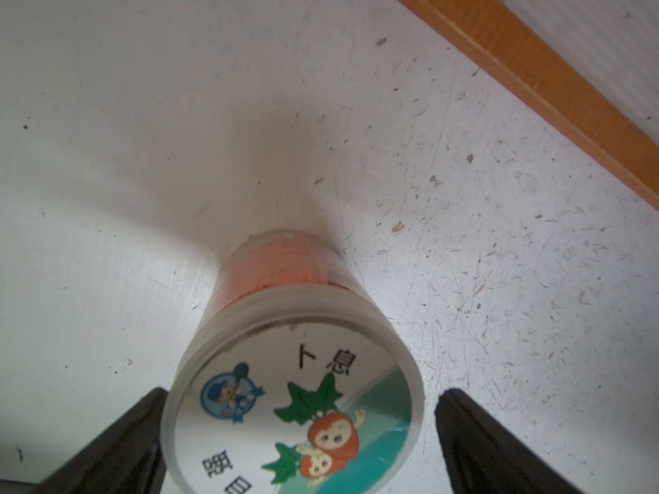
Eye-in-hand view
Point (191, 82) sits 0.125 m from the camera.
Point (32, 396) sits 0.148 m from the camera.
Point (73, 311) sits 0.141 m from the camera.
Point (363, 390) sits 0.078 m from the camera.
